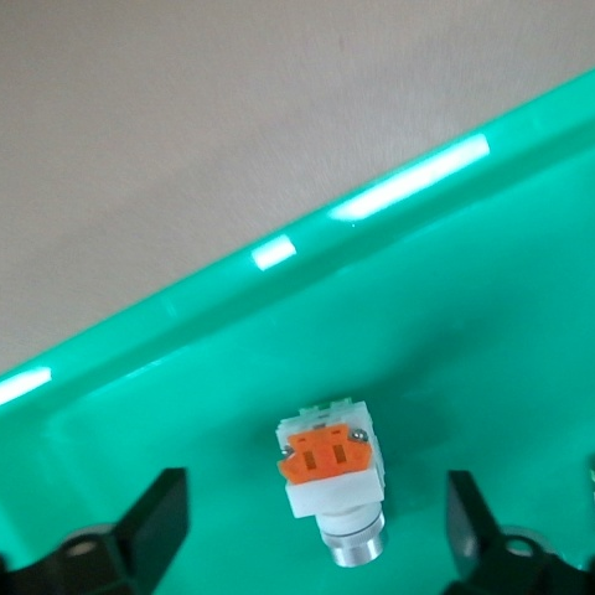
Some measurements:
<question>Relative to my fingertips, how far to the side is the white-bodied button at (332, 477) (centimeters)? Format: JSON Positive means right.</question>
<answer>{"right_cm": 0.4}</answer>
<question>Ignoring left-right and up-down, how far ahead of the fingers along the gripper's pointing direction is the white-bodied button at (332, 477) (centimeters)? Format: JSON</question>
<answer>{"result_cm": 2.0}</answer>
